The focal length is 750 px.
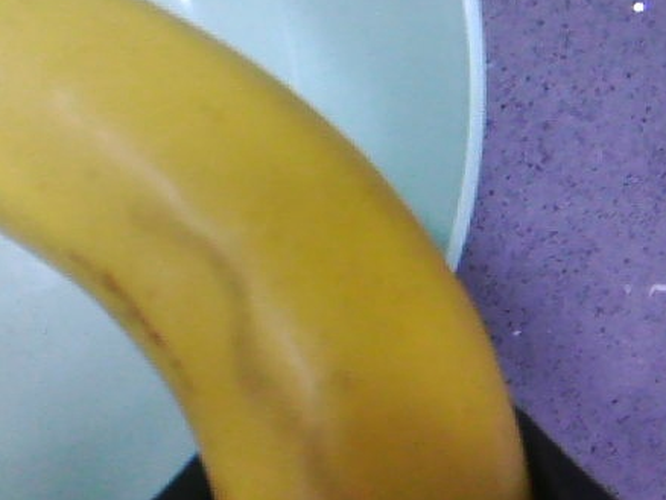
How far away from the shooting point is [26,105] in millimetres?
72

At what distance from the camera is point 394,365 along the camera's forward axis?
0.075 meters

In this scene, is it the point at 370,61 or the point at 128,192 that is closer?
the point at 128,192

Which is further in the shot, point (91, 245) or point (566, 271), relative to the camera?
point (566, 271)

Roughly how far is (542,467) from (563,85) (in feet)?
0.709

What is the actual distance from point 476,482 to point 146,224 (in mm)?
43

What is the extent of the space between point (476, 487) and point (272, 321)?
0.028 metres

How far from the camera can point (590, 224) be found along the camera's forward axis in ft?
0.950

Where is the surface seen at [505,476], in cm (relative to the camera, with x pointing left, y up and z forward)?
(-1.9, -2.5, 8.2)

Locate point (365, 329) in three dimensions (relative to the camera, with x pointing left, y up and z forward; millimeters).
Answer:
(-3, -8, 74)

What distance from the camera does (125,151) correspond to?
0.072 m

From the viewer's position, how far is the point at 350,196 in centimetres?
7.8

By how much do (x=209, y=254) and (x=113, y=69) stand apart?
20 millimetres

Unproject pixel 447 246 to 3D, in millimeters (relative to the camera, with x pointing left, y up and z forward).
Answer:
(-23, 1, 149)

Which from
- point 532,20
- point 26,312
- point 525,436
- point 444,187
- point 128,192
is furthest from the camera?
point 532,20

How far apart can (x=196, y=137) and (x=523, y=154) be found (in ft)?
0.724

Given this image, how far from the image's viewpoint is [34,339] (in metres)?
0.198

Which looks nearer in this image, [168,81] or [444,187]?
[168,81]

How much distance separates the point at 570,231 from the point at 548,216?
0.012 meters

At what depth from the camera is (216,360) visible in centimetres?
7.5

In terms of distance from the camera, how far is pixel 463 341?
8.1 cm

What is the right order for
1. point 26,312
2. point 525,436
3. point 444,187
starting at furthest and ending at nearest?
point 26,312 > point 444,187 > point 525,436

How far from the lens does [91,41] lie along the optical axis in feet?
0.242
